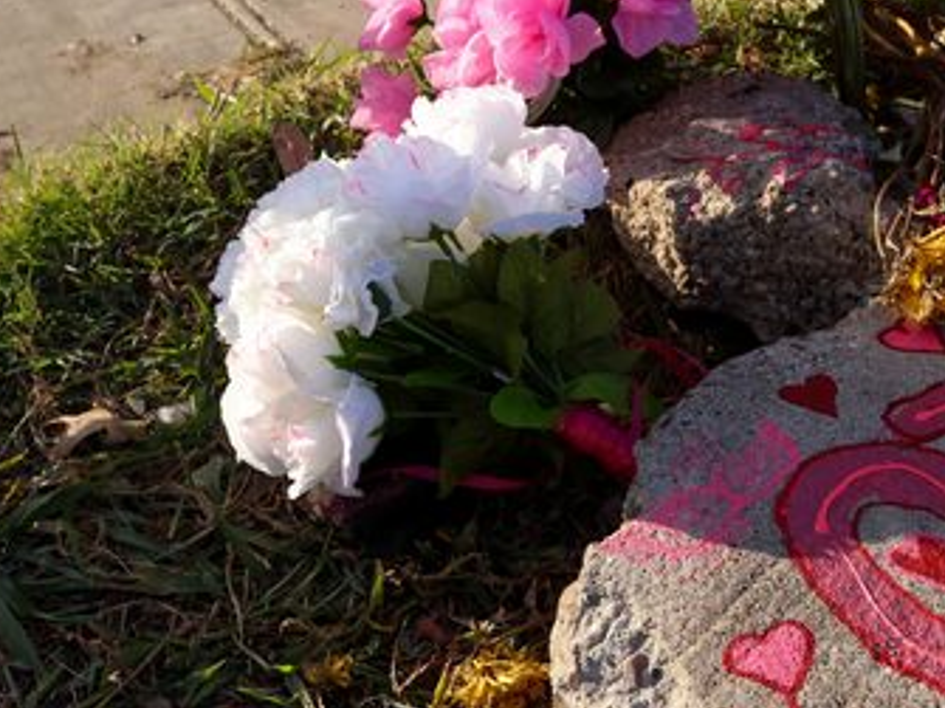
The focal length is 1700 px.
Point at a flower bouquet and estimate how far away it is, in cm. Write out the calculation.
Position in the image: (427, 311)
Edge pixels: (224, 401), (602, 193)
Apparent size = sqrt((602 - 224)^2 + (401 - 193)^2) = 431 px
True size ≈ 25.0 cm
Distance from the camera = focal length * true size / apparent size = 1700 * 25.0 / 431 = 98.6 cm
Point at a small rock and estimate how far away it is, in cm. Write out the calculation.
Position in the image: (748, 201)
Edge pixels: (624, 128), (878, 277)
Apparent size = sqrt((878 - 624)^2 + (277 - 128)^2) = 294 px
True size ≈ 19.4 cm
Distance from the camera = focal length * true size / apparent size = 1700 * 19.4 / 294 = 112.2 cm
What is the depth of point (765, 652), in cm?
86.5
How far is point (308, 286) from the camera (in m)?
0.94
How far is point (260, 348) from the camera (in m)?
0.94
